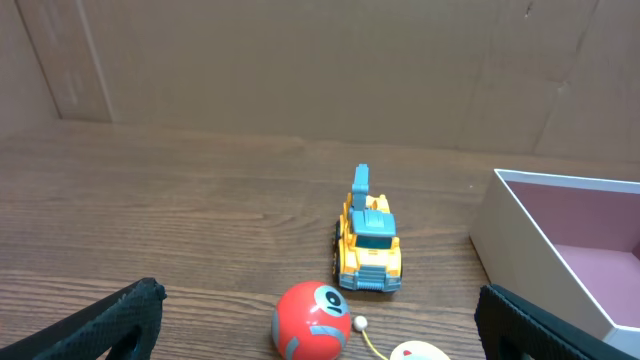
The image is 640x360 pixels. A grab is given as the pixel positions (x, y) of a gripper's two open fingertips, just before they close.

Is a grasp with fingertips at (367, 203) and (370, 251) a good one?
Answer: No

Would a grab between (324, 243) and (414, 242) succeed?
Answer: Yes

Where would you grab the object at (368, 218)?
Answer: [[330, 224], [406, 225]]

